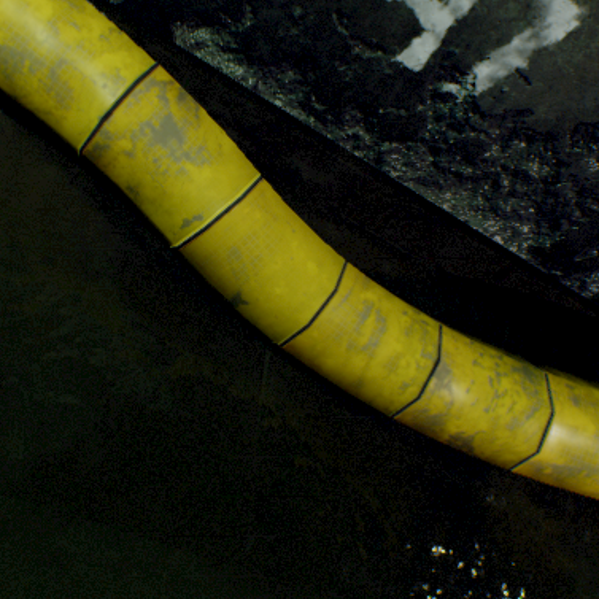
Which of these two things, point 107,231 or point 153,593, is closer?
point 153,593

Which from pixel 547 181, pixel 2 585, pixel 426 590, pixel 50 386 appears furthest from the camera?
pixel 547 181

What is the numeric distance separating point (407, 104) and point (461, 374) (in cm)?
107

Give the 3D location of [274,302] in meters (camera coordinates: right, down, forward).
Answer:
(-0.09, 0.00, 1.70)

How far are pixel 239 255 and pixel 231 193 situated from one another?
202 mm

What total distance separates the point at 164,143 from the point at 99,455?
939mm

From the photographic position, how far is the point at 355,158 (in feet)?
7.35

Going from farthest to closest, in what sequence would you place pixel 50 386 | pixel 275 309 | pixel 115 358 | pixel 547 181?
1. pixel 547 181
2. pixel 275 309
3. pixel 115 358
4. pixel 50 386

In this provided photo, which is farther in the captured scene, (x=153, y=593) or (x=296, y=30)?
(x=296, y=30)

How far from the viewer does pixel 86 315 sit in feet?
5.21

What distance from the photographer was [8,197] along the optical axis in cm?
154

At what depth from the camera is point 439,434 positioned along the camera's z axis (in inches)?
77.9

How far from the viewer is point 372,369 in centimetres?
181

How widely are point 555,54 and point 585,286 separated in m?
1.37

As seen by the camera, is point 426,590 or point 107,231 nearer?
point 107,231

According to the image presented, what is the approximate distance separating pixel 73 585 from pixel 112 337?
0.68 meters

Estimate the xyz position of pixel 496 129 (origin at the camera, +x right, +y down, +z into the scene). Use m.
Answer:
(0.80, -0.72, 2.19)

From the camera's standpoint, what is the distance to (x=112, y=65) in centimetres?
140

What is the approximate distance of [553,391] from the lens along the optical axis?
2.02m

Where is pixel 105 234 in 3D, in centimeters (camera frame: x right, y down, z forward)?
(-69, -23, 172)

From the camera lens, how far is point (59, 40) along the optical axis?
133cm

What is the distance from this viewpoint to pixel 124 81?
142cm

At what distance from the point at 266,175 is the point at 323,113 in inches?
13.8
